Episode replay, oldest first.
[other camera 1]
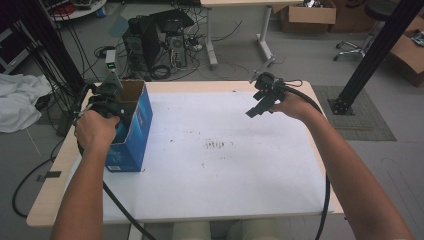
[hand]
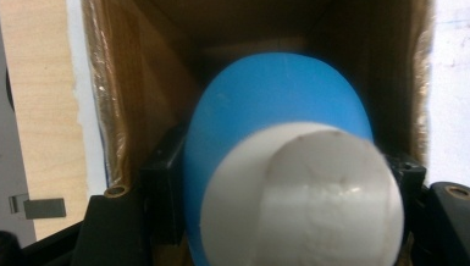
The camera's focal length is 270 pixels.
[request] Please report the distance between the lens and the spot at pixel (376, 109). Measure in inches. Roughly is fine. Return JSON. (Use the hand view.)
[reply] {"answer_in": 3}
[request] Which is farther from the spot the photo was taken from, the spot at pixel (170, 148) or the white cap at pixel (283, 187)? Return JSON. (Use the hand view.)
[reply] {"answer": "spot at pixel (170, 148)"}
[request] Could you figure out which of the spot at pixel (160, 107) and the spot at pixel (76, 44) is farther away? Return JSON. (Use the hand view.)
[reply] {"answer": "spot at pixel (76, 44)"}
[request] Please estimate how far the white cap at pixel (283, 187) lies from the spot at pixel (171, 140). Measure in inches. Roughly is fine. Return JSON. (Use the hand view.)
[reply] {"answer_in": 2}
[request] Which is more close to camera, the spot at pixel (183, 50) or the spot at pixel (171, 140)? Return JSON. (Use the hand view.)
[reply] {"answer": "spot at pixel (171, 140)"}
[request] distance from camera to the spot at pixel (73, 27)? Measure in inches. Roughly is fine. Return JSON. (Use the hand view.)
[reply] {"answer_in": 10}
